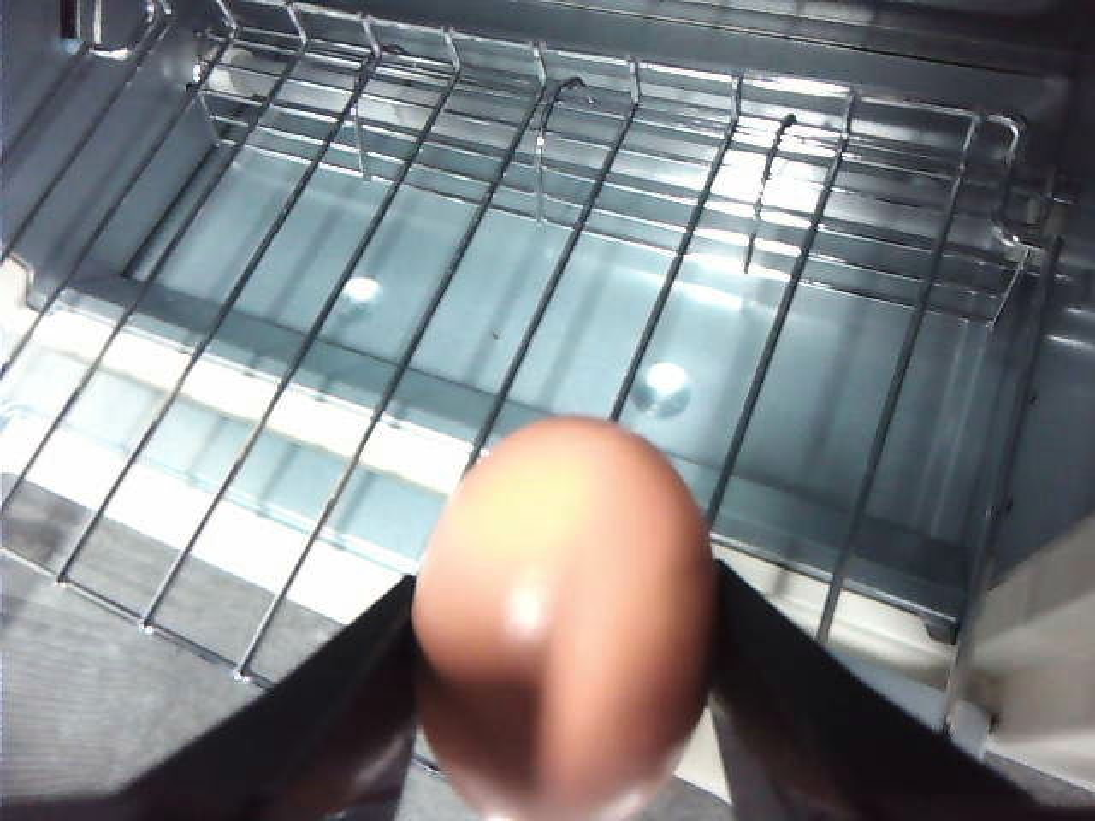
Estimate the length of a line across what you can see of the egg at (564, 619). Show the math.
Actual size ≈ 3.7 cm
Edges: (413, 619), (712, 619)
Size in pixels = 712 - 413 = 299 px
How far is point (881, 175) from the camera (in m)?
0.23
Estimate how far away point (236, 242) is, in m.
0.26
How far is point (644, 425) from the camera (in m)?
0.21
